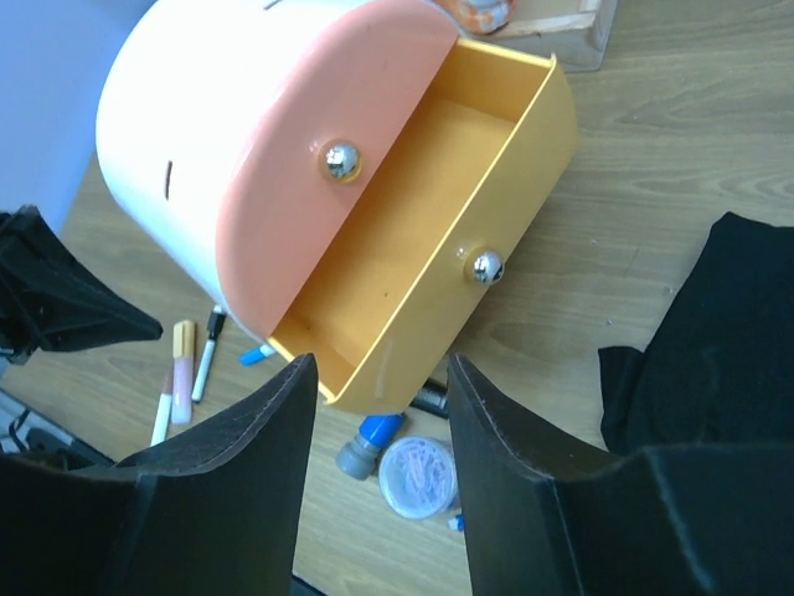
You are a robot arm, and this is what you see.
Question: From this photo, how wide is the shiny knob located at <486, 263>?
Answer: 2.2 centimeters

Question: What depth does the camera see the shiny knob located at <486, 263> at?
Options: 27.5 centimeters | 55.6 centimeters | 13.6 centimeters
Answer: 27.5 centimeters

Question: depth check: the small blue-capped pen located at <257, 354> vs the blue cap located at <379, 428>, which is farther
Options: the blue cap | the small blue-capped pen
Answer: the small blue-capped pen

